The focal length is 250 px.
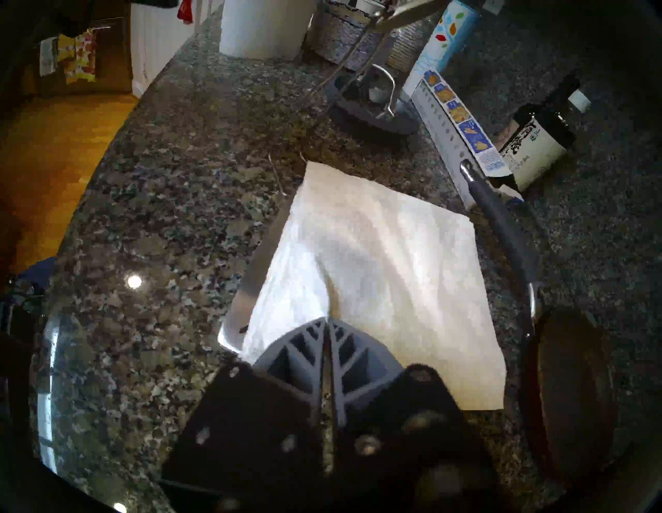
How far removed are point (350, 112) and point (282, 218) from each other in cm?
18.9

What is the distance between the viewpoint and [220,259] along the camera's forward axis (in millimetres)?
188

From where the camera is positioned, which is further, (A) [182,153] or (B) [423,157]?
(B) [423,157]

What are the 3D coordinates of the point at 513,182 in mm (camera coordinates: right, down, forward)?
(237, -92, 290)

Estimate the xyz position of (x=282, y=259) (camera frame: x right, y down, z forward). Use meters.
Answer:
(-0.029, 0.003, 0.163)

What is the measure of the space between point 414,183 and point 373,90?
0.169m

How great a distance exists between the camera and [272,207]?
23.1cm

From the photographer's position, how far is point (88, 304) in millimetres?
140

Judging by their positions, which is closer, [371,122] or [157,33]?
[371,122]

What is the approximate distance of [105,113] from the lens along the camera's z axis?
50.08 inches

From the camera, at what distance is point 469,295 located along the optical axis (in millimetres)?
187

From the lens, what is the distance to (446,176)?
14.51 inches

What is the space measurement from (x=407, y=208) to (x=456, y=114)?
0.267 m

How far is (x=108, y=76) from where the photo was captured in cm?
127.4

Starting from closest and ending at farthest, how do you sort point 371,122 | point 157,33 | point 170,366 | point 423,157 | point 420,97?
point 170,366
point 371,122
point 423,157
point 420,97
point 157,33

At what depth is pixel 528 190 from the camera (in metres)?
0.413

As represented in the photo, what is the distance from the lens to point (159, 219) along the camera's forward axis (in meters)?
0.188

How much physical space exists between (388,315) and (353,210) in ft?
0.265

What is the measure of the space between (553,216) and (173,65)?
25.34 inches

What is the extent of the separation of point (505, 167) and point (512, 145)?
9.5 cm

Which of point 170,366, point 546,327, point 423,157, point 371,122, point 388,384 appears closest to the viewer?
point 388,384

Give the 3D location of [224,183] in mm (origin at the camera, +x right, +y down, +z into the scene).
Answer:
(-95, -66, 227)

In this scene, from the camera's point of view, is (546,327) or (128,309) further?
(546,327)
